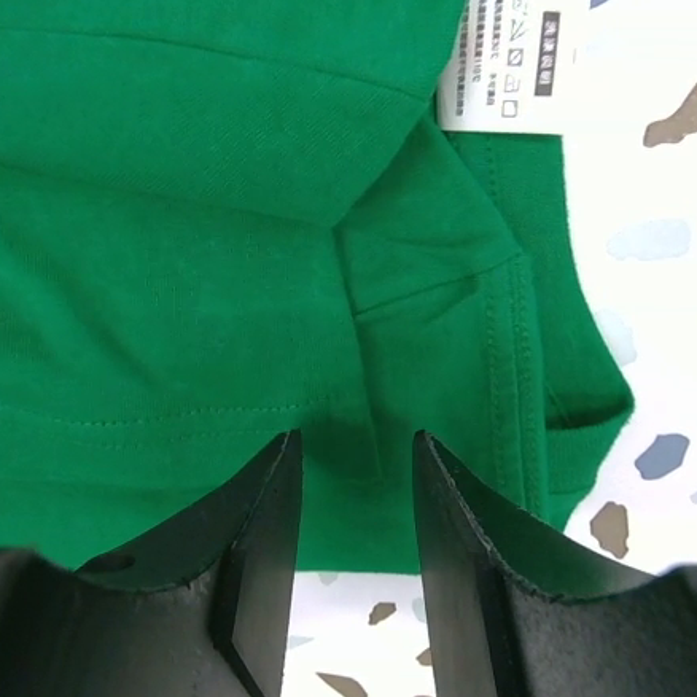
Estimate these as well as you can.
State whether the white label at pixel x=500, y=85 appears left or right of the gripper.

right

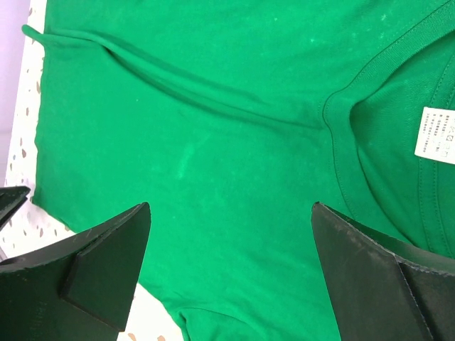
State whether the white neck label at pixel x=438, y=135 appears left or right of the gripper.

right

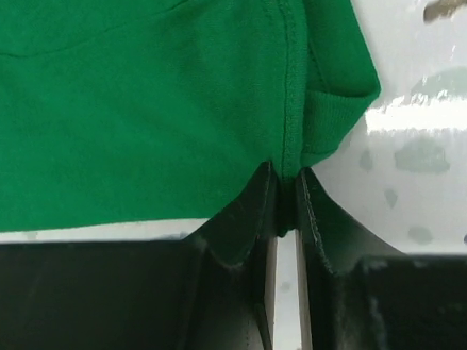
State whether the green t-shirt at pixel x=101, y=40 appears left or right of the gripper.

left

